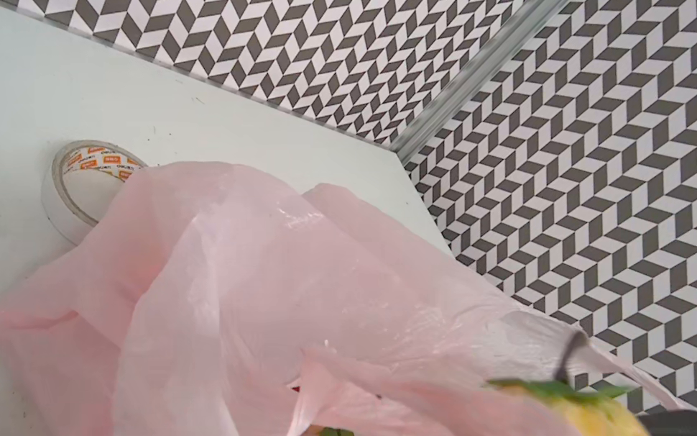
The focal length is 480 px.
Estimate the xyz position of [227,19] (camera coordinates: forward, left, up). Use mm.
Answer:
(560, 143, 215)

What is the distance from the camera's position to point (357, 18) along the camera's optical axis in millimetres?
649

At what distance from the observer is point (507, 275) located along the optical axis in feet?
2.584

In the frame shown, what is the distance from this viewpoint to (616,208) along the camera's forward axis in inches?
27.92

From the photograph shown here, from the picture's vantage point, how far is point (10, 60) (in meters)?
0.377

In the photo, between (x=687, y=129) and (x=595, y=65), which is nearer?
(x=687, y=129)

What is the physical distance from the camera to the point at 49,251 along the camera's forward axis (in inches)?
12.05

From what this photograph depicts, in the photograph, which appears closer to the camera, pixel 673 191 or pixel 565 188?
pixel 673 191

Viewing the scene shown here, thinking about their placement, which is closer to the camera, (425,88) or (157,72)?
(157,72)

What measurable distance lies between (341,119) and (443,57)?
17.2cm

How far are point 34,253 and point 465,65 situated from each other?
2.271 ft

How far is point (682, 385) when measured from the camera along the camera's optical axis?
0.649m

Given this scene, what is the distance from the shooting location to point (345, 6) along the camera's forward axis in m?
0.627

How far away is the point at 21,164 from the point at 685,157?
72.8 cm

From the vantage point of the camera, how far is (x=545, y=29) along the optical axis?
78.6cm

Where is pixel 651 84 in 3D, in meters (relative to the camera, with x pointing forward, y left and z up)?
(0.699, -0.369, 0.156)
